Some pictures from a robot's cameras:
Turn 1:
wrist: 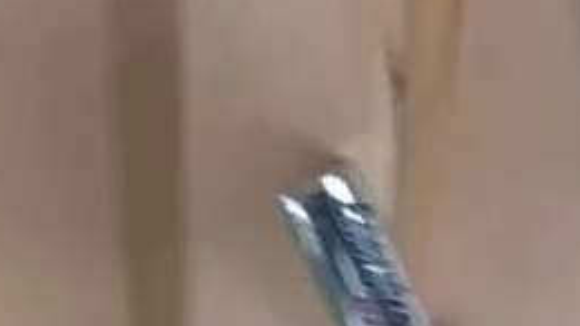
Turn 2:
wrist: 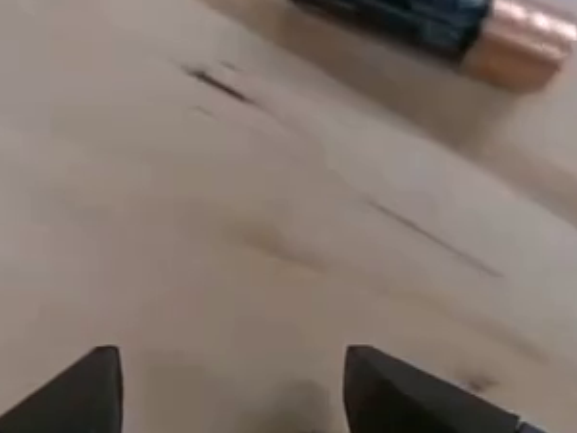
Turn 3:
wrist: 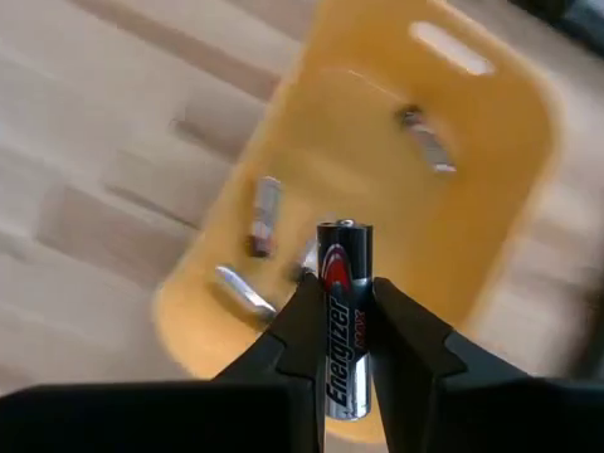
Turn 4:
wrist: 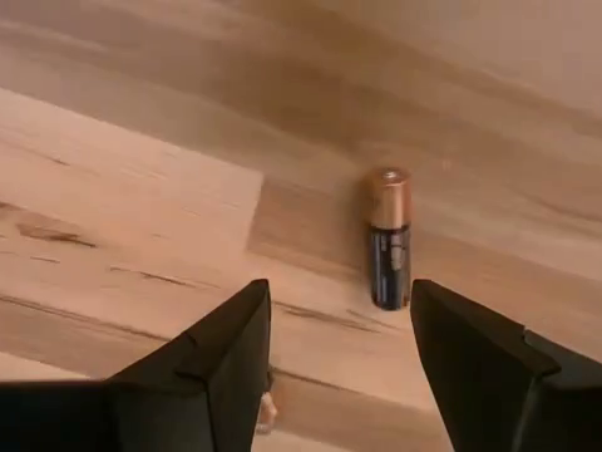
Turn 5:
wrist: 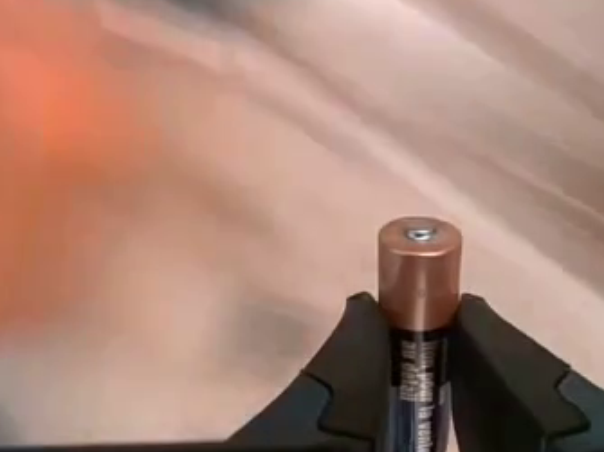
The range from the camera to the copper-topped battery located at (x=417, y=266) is 9.0 centimeters.
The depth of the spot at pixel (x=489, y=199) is 19.3 centimeters.
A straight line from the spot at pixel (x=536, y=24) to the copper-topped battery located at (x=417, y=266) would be 12.4 centimeters long.
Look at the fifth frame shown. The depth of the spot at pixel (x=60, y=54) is 32.0 centimeters.
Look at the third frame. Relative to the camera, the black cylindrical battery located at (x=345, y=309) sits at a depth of 9.5 centimeters.
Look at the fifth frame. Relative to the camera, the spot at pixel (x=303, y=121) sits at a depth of 23.4 centimeters.
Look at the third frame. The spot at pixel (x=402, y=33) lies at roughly 21.1 centimeters from the camera.
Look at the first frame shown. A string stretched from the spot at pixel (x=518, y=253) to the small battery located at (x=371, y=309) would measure 2.6 centimeters.
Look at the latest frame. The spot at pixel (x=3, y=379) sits 40.1 centimeters from the camera.
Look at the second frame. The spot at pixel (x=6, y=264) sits 11.6 centimeters from the camera.
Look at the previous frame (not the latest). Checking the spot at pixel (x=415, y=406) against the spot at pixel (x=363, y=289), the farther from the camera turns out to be the spot at pixel (x=415, y=406).
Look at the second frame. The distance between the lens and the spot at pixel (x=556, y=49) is 12.3 centimeters.
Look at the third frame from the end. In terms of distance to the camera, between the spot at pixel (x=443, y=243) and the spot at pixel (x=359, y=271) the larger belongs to the spot at pixel (x=443, y=243).
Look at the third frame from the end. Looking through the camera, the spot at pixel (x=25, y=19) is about 23.5 centimeters away.
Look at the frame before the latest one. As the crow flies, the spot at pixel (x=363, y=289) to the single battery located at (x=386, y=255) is 2.3 centimeters.
